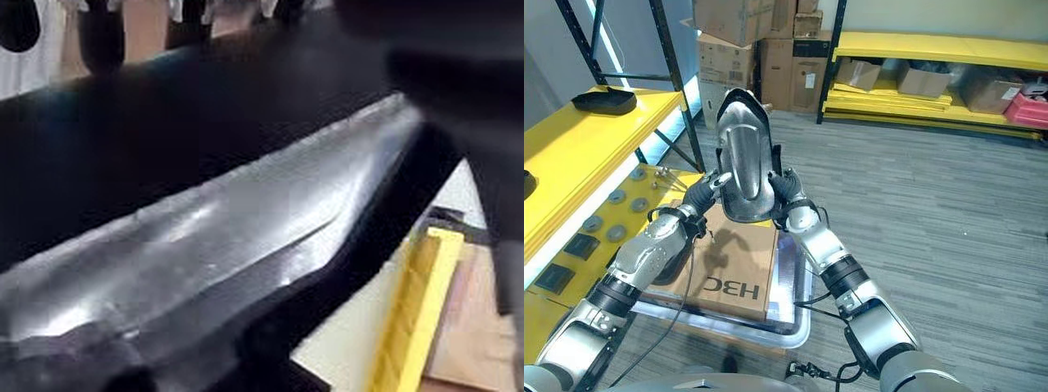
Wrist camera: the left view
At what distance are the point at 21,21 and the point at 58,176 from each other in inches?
3.81

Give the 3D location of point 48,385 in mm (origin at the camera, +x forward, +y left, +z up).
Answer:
(188, 73, -65)

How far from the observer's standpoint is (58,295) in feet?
0.573

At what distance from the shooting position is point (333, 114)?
0.449ft

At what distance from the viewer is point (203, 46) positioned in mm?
155

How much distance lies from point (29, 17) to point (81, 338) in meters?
0.108

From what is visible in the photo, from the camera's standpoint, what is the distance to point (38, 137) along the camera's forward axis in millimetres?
111

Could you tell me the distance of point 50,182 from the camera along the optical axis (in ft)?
0.334

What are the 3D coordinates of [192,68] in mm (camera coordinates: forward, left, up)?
(139, 17, 30)

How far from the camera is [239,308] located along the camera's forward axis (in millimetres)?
274

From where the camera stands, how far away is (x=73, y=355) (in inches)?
7.67

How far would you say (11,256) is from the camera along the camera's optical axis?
8.9 centimetres

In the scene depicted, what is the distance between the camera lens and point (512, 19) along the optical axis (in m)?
0.064

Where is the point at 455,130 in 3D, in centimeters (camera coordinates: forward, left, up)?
(7.7, -2.3, 0.8)
